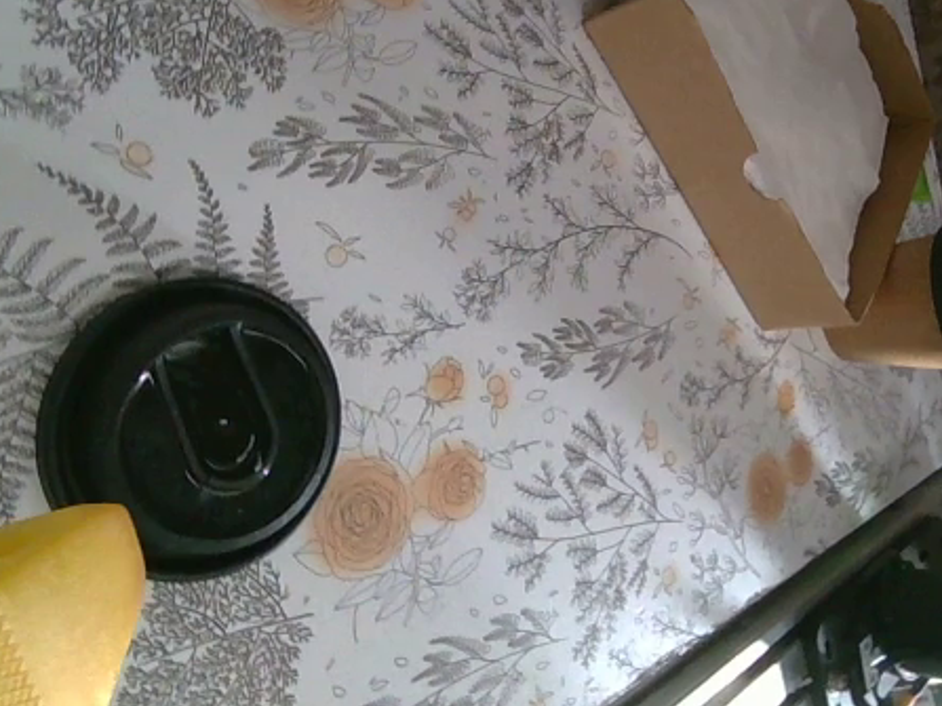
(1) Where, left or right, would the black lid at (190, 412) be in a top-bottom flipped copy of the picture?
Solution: left
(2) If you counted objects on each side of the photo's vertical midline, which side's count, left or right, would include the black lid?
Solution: left
